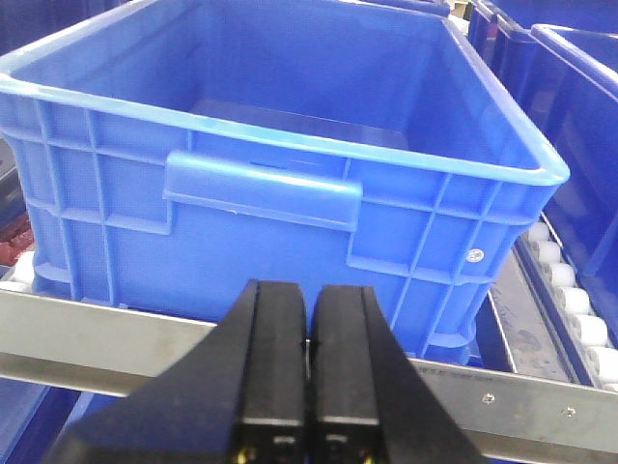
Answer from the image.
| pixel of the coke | Not in frame. |
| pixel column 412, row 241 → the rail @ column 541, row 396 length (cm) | 15.0 |
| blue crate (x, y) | column 270, row 155 |
